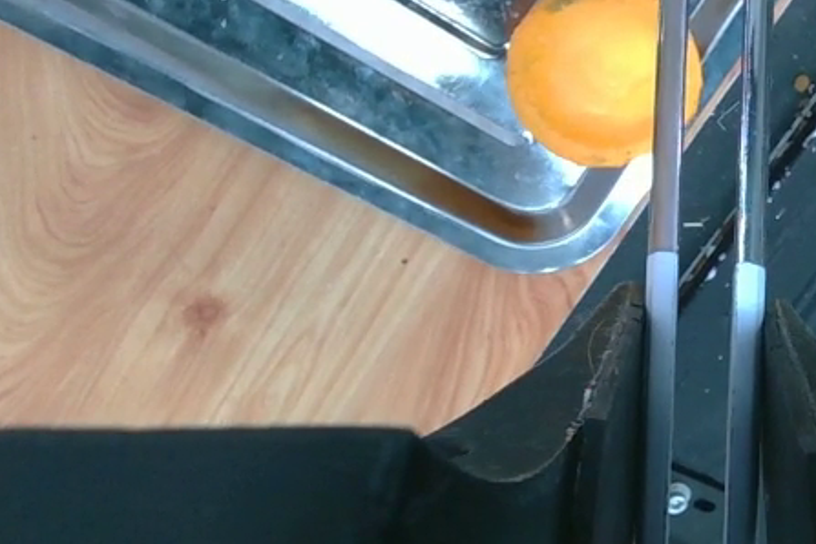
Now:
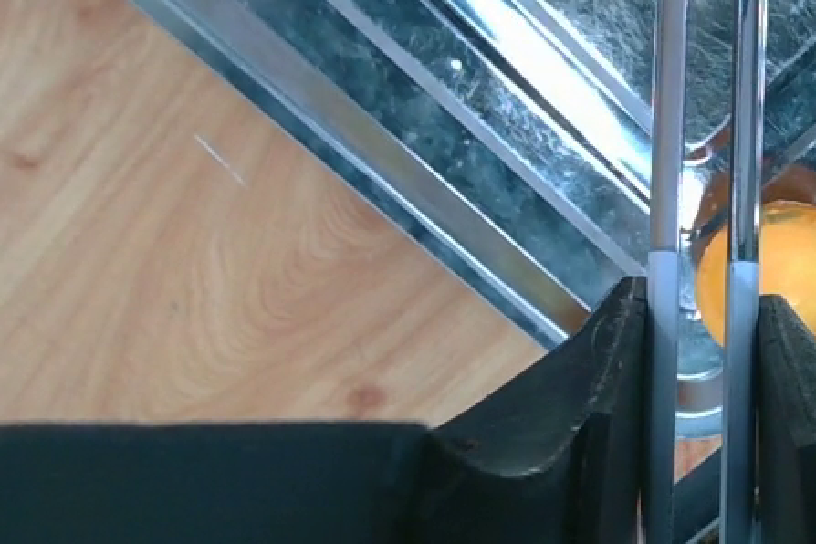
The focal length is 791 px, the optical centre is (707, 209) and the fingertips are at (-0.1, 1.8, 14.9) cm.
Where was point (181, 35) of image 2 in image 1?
out of view
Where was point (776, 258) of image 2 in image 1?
[583, 45]
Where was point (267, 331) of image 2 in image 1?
[65, 262]
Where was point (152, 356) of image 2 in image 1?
out of view
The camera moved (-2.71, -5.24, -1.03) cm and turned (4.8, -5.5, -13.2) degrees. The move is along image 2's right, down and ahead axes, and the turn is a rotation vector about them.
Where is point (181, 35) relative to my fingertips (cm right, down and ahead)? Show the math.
Match in image 1: out of view, so can't triangulate
Depth ≈ 24.7 cm
Right of the camera ≈ -16.7 cm
Down from the camera ≈ -5.5 cm
Offset = (right, down, depth) - fingertips = (-16.7, -5.5, 24.7) - (-0.1, 1.8, 14.9) = (-16.6, -7.3, 9.8) cm
Between the fingers? no
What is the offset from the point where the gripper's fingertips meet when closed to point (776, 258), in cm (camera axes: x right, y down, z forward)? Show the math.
Match in image 1: (583, 45)
Lens distortion: small
Without the rotation = (583, 45) rotated by (-4.8, 5.5, 13.2) degrees = (693, 99)
Disparity in y = 99 - 258 = -159 px
Pixels from centre = 99 - 209 = -110 px
Depth = (focal length × move down - pixels from centre × move ahead) / disparity = (791 × (-5.24) - (-110) × (-1.03)) / (-159) = (-4144.84 - 113.3) / (-159) = -4258.14 / (-159) = 26.8 cm
Right of the camera = (x - centre x) × depth / focal length = (776 - 707) × 26.8 / 791 = 2.3 cm
Down from the camera = (y - centre y) × depth / focal length = (258 - 209) × 26.8 / 791 = 1.7 cm
Offset = (right, down, depth) - fingertips = (2.3, 1.7, 26.8) - (-0.1, 1.8, 14.9) = (2.4, -0.1, 11.9) cm
Between the fingers? no
